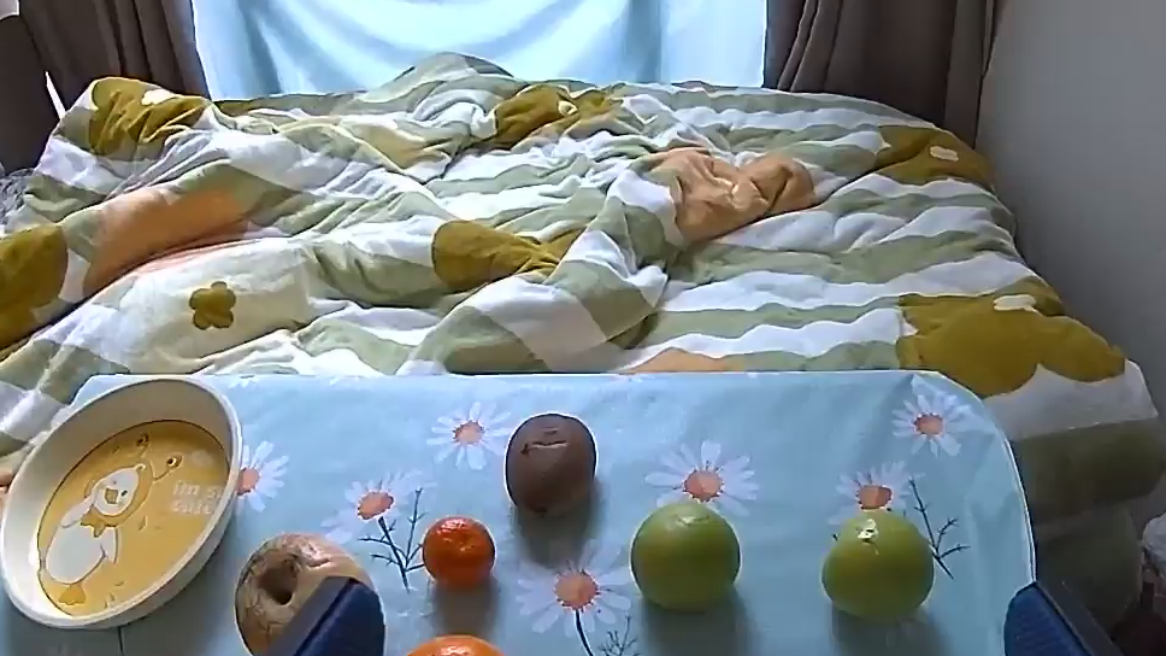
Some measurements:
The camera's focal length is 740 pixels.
Query: Would cropping away the left half of the photo leave the part of the bowl seen at column 121, row 503 in it?
Result: No.
Query: Which vertical rule-of-thirds line is the bowl seen at column 121, row 503 farther from: left or right?
Result: Right.
